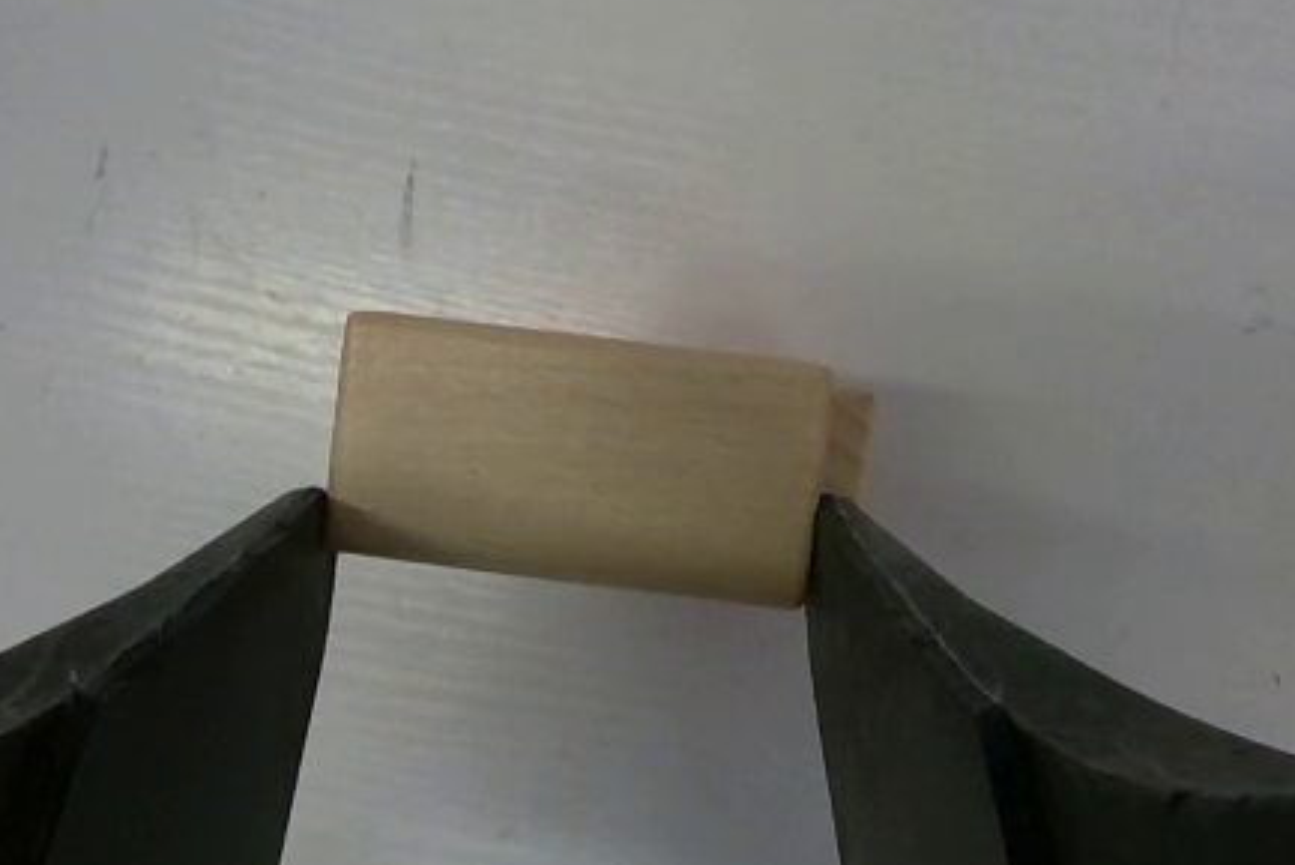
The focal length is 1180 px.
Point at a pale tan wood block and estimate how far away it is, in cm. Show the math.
Pixel: (581, 459)
Edge pixels: (581, 581), (611, 340)
Size in pixels = sqrt((611 - 581)^2 + (581 - 340)^2) = 243 px
Actual size: about 2.9 cm
Depth = focal length * actual size / size in pixels = 1180 * 2.9 / 243 = 14.1 cm
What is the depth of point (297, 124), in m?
0.23
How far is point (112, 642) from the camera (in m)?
0.09
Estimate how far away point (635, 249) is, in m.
0.23
